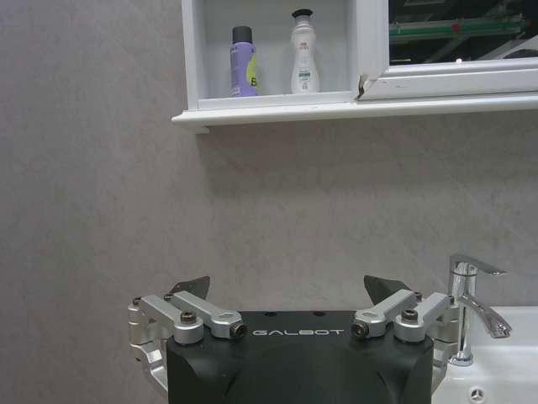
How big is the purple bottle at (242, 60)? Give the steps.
Real span ~ 11.8 cm
Edge pixels: (242, 26), (244, 96)
Apparent span = sqrt((244 - 242)**2 + (96 - 26)**2) = 70 px
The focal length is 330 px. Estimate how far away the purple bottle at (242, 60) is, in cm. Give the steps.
Depth = focal length * real span / apparent span = 330 * 11.8 / 70 = 55.6 cm
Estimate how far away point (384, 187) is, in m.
0.63
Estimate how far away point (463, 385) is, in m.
0.54
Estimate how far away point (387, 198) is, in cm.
63.0
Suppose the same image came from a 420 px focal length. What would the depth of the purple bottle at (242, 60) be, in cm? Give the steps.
Depth = focal length * real span / apparent span = 420 * 11.8 / 70 = 70.8 cm
